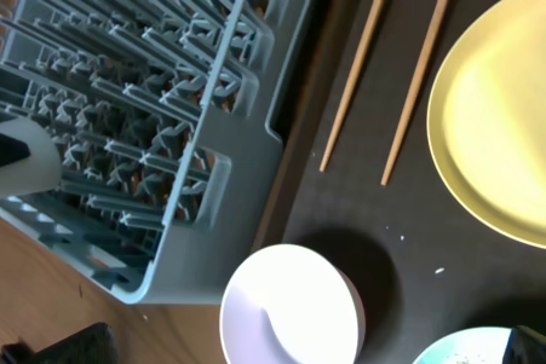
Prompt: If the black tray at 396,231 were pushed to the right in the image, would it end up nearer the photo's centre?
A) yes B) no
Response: B

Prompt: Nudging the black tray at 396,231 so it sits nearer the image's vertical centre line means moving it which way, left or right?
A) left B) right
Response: A

